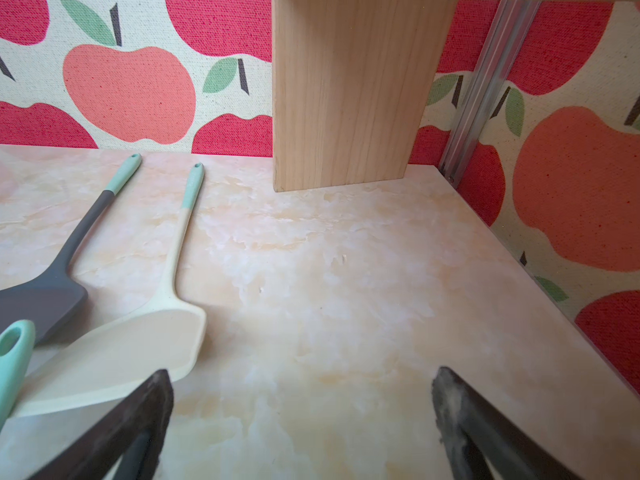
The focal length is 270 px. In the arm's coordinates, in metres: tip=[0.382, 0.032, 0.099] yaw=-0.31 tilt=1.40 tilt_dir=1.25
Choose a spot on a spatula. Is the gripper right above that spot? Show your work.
Spatula: at (99, 367)
Spot straight below the gripper: (289, 469)
Gap right in the picture ≈ -0.104 m
Gap up in the picture ≈ 0.027 m
Picture right, in the arm's axes = (cos(yaw), sin(yaw)) = (cos(-0.31), sin(-0.31)) = (0.952, -0.305)
Picture up, in the arm's axes = (-sin(yaw), cos(yaw)) = (0.305, 0.952)
Move = gap right * picture right + gap up * picture up = -0.104 * (0.952, -0.305) + 0.027 * (0.305, 0.952) = (-0.091, 0.057) m
Goal = tip + move = (0.382, 0.032) + (-0.091, 0.057) = (0.291, 0.089) m
Length of the move = sqrt((-0.091)^2 + 0.057^2) = 0.107 m
Lined up (within 0.02 m)? 0.107 >= 0.02, so no
